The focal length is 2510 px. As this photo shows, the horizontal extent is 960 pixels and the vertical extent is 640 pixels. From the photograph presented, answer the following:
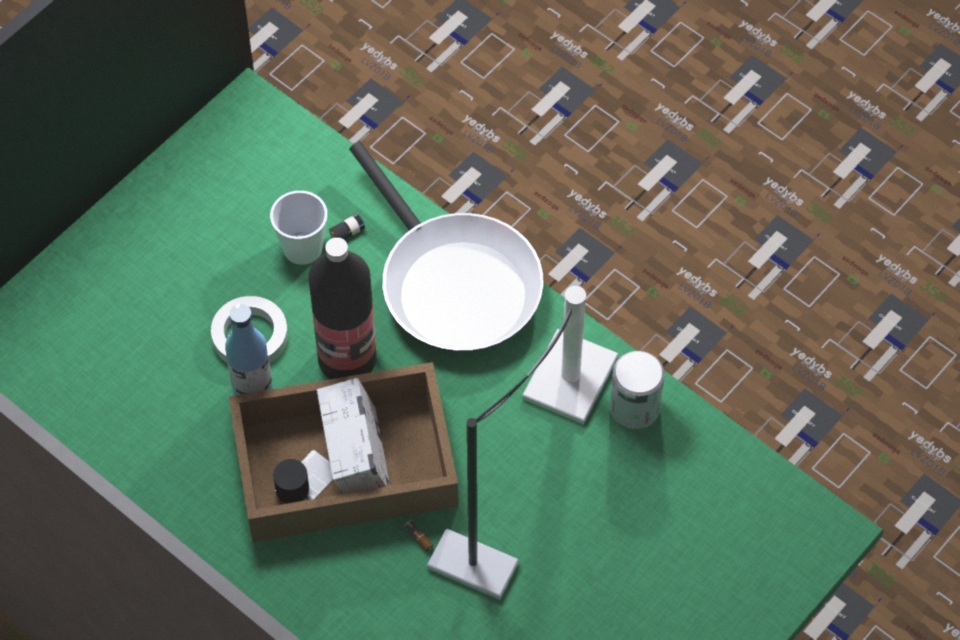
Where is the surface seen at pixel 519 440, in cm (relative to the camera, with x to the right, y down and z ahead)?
(5.8, 17.7, 367.5)

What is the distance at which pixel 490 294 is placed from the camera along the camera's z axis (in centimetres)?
379.7

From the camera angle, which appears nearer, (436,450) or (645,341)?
(436,450)

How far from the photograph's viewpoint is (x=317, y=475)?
364.3 centimetres

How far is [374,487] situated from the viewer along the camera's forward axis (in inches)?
140.84

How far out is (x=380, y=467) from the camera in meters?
3.578

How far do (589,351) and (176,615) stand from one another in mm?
740

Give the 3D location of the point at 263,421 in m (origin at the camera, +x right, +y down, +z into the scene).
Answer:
(-0.318, 0.149, 3.684)

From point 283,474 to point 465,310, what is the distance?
39.9 centimetres

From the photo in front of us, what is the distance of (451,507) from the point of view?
142.51 inches

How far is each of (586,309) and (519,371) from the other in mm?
863

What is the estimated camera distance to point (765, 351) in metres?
4.536

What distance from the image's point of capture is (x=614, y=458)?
3660mm

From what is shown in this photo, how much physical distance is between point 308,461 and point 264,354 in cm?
17.8

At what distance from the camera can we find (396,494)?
3.551 metres
